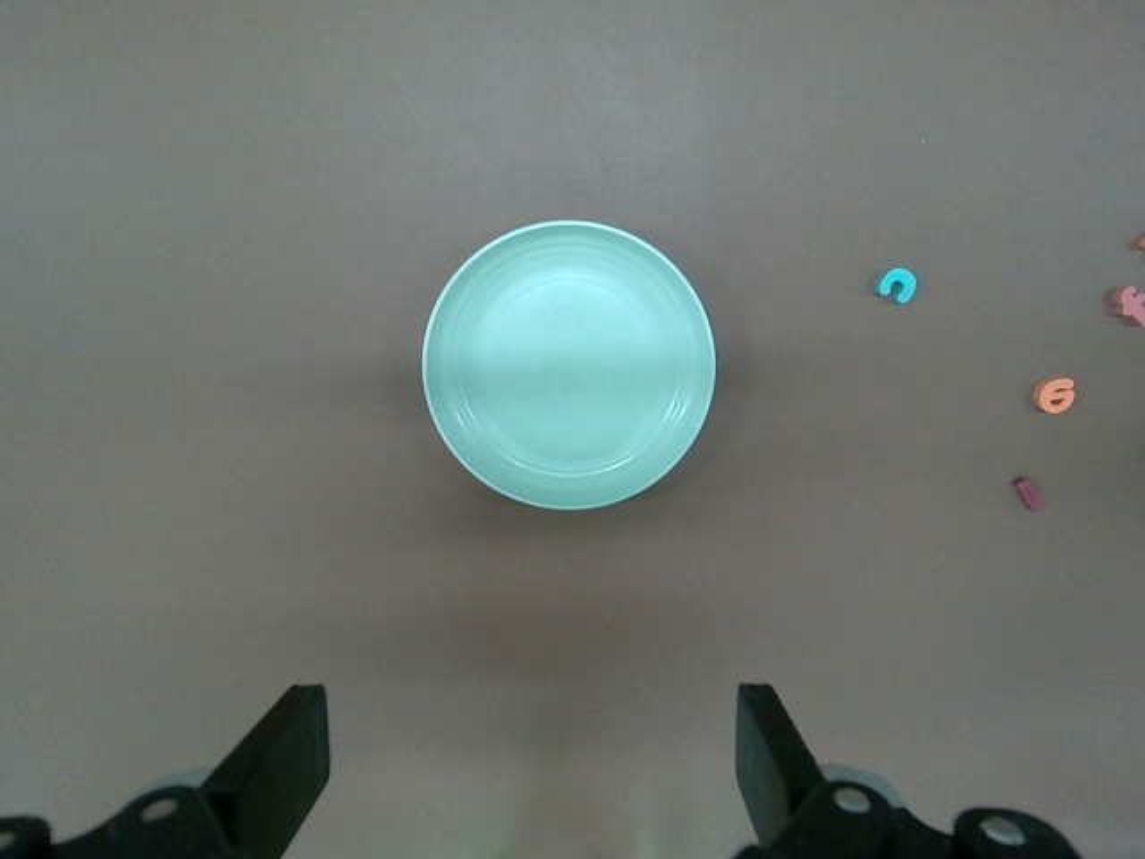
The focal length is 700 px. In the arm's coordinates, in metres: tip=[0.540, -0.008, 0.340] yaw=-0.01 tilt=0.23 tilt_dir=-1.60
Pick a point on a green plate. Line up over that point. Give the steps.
Green plate: pixel (569, 353)
Where the gripper would land: (564, 374)
Error right in the picture: about 0.005 m
Error up in the picture: about 0.014 m
Picture right, in the arm's axes = (cos(yaw), sin(yaw)) = (cos(-0.01), sin(-0.01)) = (1.000, -0.010)
Picture up, in the arm's axes = (-sin(yaw), cos(yaw)) = (0.010, 1.000)
Move = error right * picture right + error up * picture up = 0.005 * (1.000, -0.010) + 0.014 * (0.010, 1.000) = (0.005, 0.014) m
Goal = tip + move = (0.540, -0.008) + (0.005, 0.014) = (0.545, 0.006) m
Distance to move = sqrt(0.005^2 + 0.014^2) = 0.015 m
Lined up already (within 0.02 m)? 0.015 < 0.02, so yes
